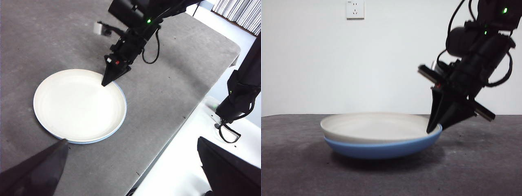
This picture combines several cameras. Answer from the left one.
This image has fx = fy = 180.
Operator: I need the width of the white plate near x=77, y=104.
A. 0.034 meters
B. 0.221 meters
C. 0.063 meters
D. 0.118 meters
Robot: B. 0.221 meters
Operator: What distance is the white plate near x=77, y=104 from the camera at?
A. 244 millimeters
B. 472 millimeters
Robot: B. 472 millimeters
